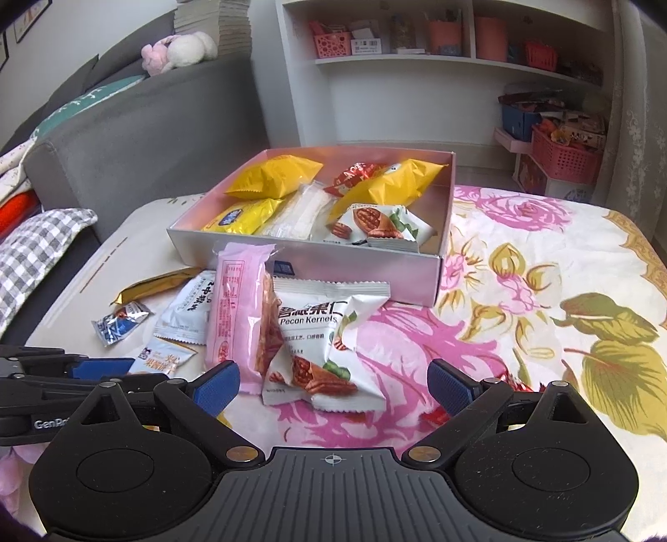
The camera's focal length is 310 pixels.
- In this image, is point [533, 118] over 10 inches away from the camera?
- Yes.
- Range to point [182, 294]?
- 9.4 inches.
- Point [182, 294] from point [169, 164], distance?
- 20.3 inches.
- Estimate depth: point [233, 191].
- 12.1 inches.
- Along the viewing direction, how far away is point [129, 247]?
- 13.2 inches.
- I'd like the distance from the camera to point [425, 127].
- 39.5 inches.
- Quick one: how much further out is point [446, 118] than point [169, 164]?
- 14.3 inches.
- Distance between point [129, 247] and point [533, 118] please
- 40.6 inches.
